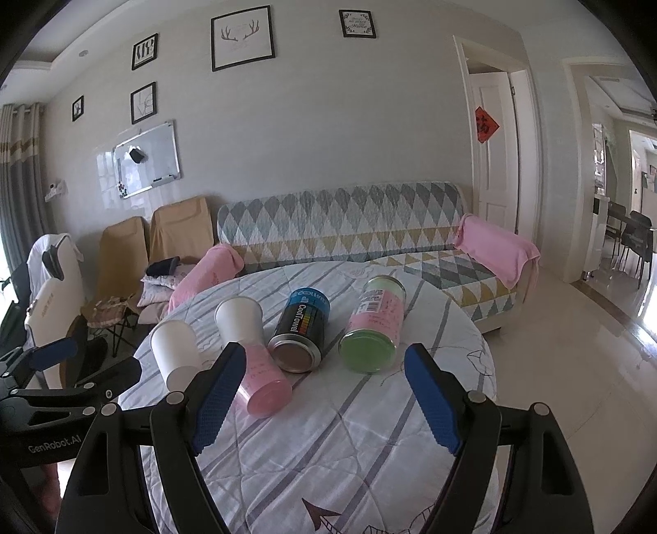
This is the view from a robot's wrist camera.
Taking depth into account, what's the distance between the surface at (276, 342) and the surface at (419, 176) (feet)? A rough figure will do.
5 feet.
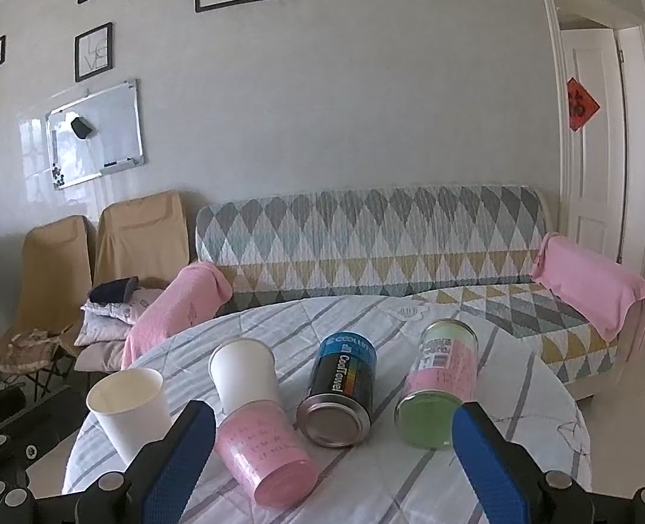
Taking depth into account, what's the distance between the surface at (234, 223) and the surface at (501, 102) (feet)? A rough figure will do.
5 feet.
